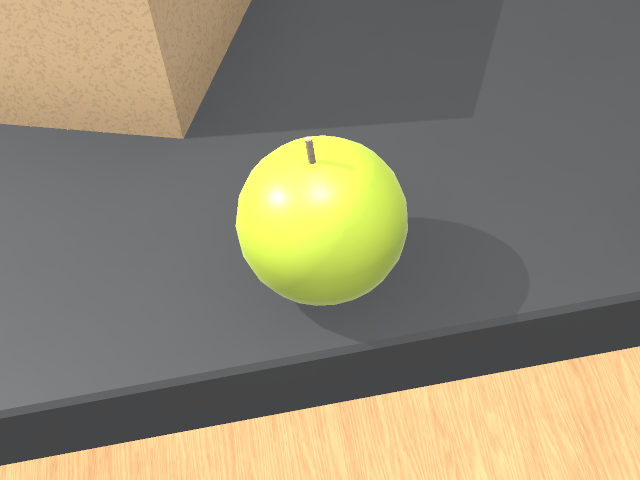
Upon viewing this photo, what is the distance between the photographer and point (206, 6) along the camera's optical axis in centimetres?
53.5

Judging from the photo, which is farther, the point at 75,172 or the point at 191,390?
the point at 75,172

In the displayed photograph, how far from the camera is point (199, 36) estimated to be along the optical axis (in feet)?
1.740

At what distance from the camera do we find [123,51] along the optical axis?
19.58 inches

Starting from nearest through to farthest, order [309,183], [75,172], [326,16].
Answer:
1. [309,183]
2. [75,172]
3. [326,16]

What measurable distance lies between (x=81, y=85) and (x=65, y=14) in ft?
0.118

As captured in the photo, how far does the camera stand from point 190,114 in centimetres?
52.9

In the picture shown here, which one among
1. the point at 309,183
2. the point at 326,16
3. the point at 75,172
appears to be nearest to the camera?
the point at 309,183

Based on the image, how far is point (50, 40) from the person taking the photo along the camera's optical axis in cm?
50.3

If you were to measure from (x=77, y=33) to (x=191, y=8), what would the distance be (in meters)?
0.050

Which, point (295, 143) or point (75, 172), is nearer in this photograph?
point (295, 143)

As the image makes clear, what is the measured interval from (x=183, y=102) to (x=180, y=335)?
117 mm

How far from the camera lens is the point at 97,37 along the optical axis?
49.5cm

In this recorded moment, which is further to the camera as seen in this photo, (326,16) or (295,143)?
(326,16)

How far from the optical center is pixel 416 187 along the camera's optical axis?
0.486 m

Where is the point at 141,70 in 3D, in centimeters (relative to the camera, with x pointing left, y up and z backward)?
(7.2, 6.8, -50.2)

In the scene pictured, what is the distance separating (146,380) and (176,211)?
8.4cm

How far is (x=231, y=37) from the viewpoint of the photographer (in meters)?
0.569

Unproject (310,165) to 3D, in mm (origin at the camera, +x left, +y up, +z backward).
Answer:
(3, 25, -419)

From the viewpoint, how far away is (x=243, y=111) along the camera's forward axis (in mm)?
532

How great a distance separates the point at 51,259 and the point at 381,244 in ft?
0.458

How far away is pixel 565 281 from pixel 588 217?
33mm

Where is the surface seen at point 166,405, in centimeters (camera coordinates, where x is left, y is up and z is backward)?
(5.4, -5.8, -44.0)
